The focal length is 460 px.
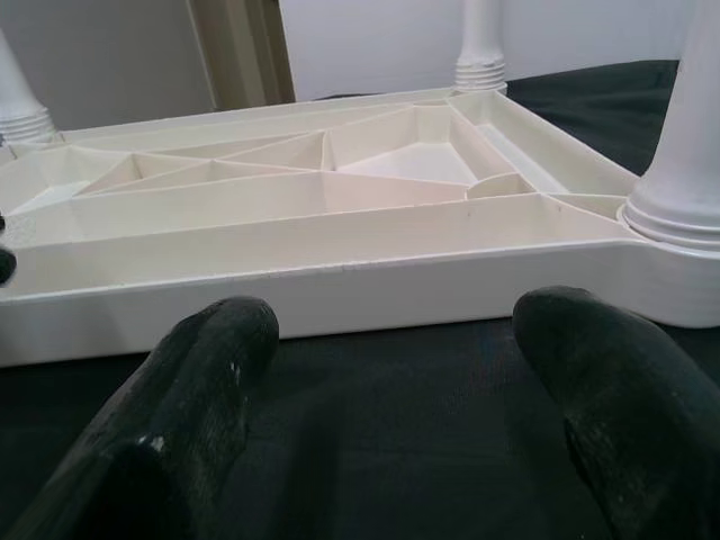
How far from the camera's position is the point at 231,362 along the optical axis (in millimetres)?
75

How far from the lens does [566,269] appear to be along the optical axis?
7.03 inches

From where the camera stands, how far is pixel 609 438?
0.07 m

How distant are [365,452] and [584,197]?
0.15 meters

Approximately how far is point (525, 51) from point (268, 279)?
1.465 feet

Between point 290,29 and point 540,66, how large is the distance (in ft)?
0.94

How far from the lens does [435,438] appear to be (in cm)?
14.7

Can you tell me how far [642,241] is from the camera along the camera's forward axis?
0.559 ft

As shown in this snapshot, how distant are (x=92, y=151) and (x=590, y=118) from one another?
0.45 meters

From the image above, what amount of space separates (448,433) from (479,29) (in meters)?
0.40

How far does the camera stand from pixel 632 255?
0.17m

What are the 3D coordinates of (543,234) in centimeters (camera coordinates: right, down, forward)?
(8.6, -1.3, 21.5)

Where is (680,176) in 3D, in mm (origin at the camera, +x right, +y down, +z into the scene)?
(115, -31, 164)

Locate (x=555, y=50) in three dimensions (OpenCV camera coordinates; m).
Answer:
(0.208, -0.229, 0.490)

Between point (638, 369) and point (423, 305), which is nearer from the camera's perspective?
point (638, 369)

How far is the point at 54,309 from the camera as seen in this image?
0.18 metres

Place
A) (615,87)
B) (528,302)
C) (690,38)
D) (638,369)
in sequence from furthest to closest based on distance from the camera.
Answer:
1. (615,87)
2. (690,38)
3. (528,302)
4. (638,369)

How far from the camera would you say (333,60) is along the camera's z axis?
54.1 centimetres

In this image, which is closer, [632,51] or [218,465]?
[218,465]

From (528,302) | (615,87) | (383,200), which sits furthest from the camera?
(615,87)

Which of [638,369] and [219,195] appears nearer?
[638,369]

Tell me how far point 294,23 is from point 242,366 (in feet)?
1.78

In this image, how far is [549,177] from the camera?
306mm
